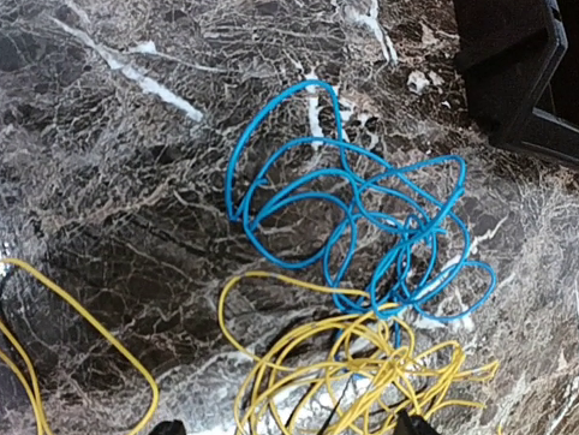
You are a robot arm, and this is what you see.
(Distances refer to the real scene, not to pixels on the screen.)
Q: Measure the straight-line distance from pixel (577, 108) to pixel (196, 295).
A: ~28.2 centimeters.
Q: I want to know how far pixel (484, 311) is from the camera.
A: ~21.6 centimeters.
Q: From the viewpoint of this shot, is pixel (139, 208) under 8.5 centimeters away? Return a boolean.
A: False
